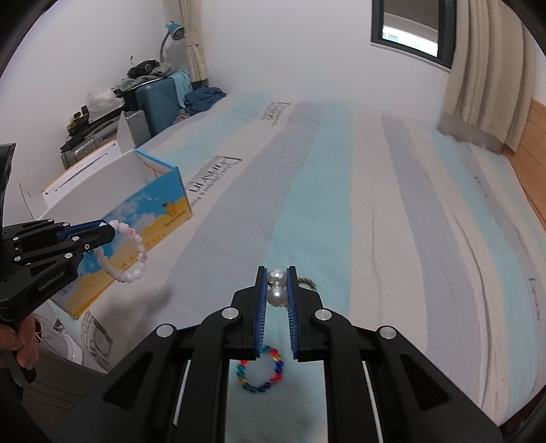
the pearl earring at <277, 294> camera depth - 116 mm
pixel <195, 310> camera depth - 275 mm
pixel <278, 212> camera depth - 437 mm
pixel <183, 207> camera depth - 385 mm
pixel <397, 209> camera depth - 458 mm
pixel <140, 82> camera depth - 736 mm
